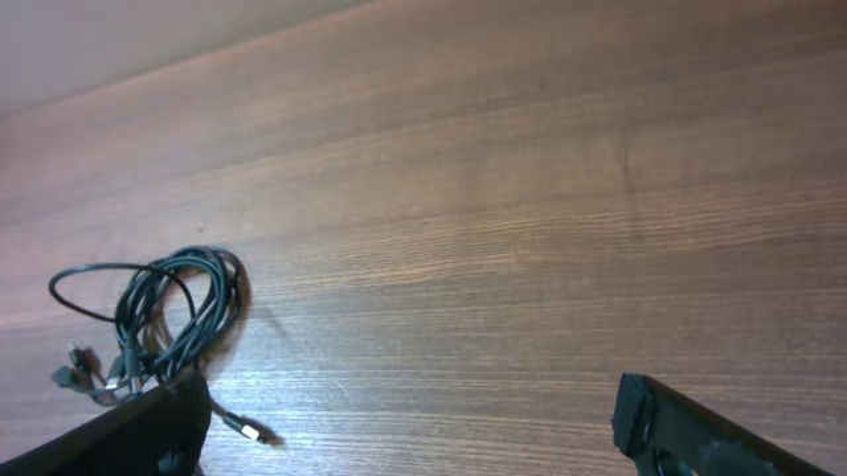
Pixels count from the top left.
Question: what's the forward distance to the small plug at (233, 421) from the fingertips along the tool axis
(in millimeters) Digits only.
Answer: 125

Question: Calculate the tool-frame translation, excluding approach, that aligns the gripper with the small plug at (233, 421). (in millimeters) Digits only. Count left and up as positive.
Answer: 119, -148

